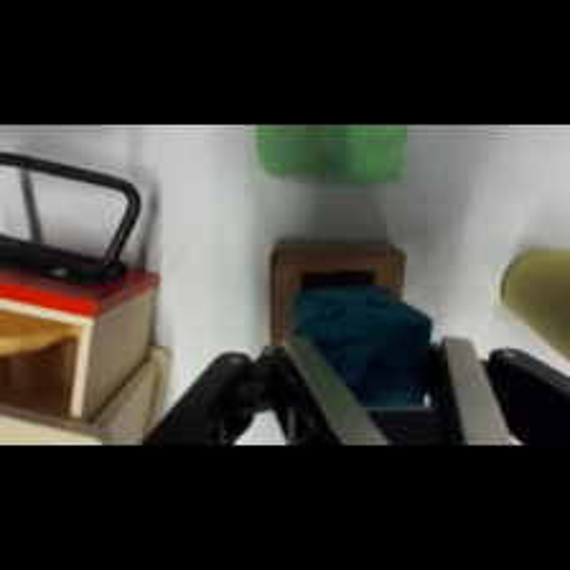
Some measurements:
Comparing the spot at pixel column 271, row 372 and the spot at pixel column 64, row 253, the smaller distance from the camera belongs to the spot at pixel column 271, row 372.
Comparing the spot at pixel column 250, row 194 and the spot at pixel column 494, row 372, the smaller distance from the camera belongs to the spot at pixel column 494, row 372.
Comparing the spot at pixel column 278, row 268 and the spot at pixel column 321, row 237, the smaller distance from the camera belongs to the spot at pixel column 278, row 268.
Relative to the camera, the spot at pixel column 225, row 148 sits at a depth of 21.6 cm.
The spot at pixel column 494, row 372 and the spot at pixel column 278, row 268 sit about 12.8 cm from each other.
